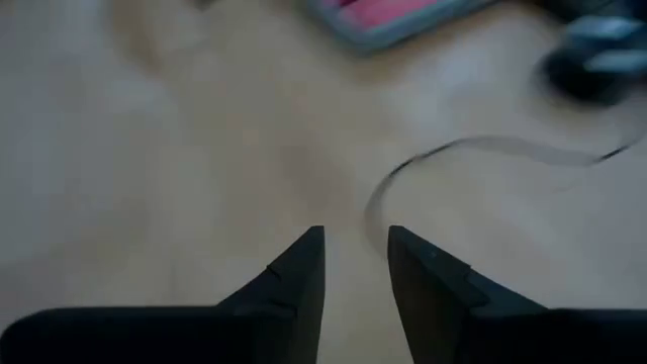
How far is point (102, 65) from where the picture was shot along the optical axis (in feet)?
0.896

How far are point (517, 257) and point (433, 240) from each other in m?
0.048

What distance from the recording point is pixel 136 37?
293 mm

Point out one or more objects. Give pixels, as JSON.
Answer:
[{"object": "cord", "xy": [477, 145]}]

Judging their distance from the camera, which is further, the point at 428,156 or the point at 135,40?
the point at 135,40

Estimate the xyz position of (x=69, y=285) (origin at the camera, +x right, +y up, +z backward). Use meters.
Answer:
(-0.141, -0.056, -0.178)

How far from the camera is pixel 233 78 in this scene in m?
0.266

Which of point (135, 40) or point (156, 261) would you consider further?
point (135, 40)

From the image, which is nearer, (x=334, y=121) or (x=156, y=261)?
(x=156, y=261)

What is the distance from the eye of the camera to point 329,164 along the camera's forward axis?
221 millimetres

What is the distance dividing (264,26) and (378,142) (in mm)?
165

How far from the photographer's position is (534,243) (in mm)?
193

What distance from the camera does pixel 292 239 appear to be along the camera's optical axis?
19.4cm

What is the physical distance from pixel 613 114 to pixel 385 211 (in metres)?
0.199

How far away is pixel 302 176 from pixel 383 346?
0.110 metres

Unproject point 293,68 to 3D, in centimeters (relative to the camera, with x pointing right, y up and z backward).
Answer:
(-2.7, 9.5, -27.3)

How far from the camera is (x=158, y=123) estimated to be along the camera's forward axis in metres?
0.240

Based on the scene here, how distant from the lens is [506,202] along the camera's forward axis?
0.207 metres
